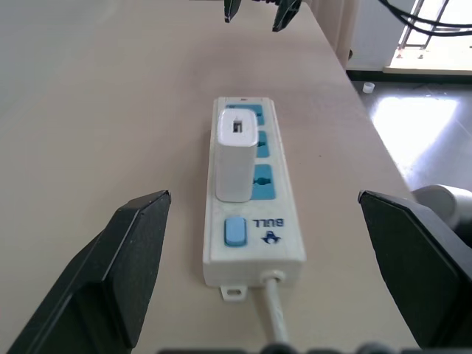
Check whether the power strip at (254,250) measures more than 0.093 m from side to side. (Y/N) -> N
